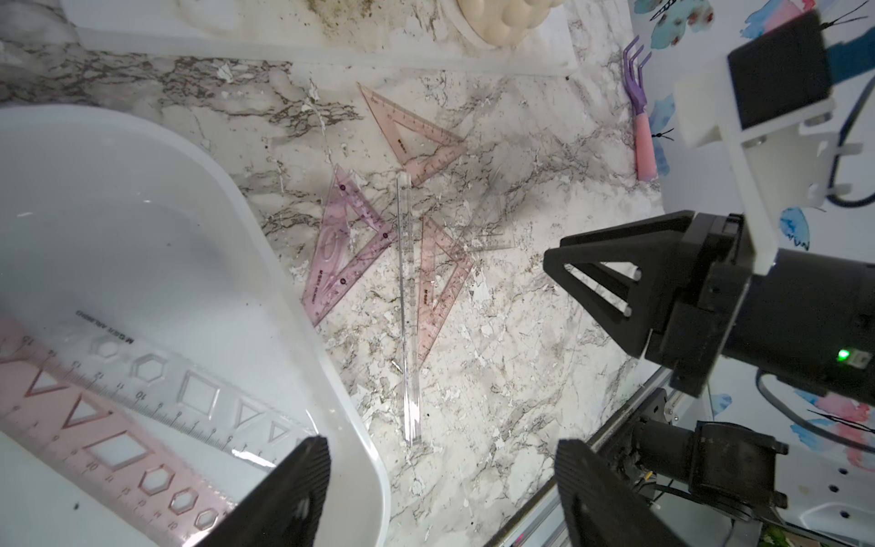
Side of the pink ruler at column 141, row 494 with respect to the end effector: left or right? Left.
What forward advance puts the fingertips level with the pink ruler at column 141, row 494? 35 mm.
